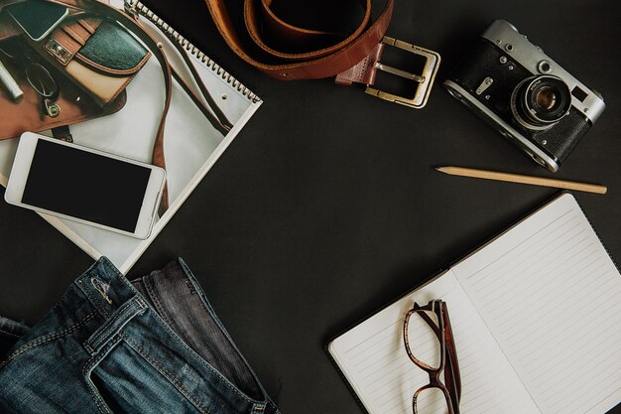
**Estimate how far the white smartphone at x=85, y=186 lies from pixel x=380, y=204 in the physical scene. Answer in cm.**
28.2 centimetres.

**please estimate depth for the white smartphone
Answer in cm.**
76.8 centimetres.

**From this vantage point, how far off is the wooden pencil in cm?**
76.9 centimetres.

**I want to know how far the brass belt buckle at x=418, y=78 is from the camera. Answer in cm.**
76.0 centimetres.

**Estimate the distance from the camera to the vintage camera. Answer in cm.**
72.0 centimetres.

